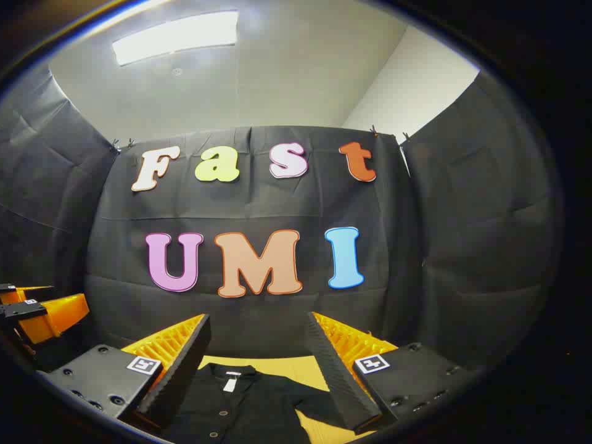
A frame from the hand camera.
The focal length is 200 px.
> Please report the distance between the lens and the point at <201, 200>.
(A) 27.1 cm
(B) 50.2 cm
B
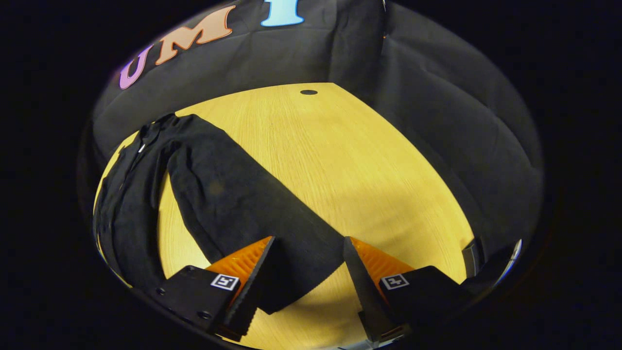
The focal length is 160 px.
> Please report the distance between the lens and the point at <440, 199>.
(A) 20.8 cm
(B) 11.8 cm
A
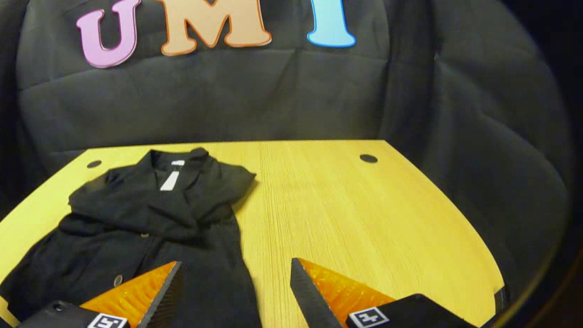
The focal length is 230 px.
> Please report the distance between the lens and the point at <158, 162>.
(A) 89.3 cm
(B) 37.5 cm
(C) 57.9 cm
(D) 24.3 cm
C
